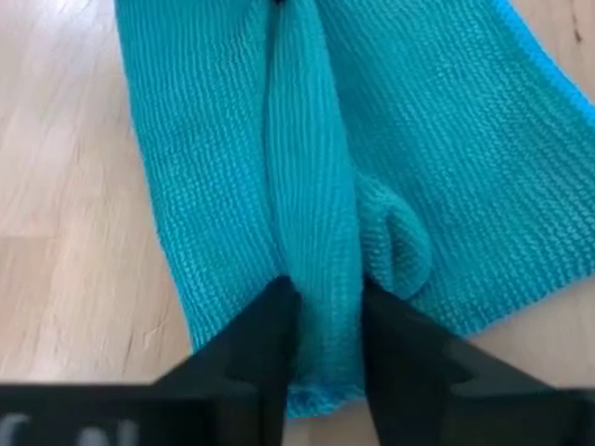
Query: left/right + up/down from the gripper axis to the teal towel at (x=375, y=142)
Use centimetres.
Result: Move the gripper 1.6 centimetres to the right and 3.7 centimetres up.
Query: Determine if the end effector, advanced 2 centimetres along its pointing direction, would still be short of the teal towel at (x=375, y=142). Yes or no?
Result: yes
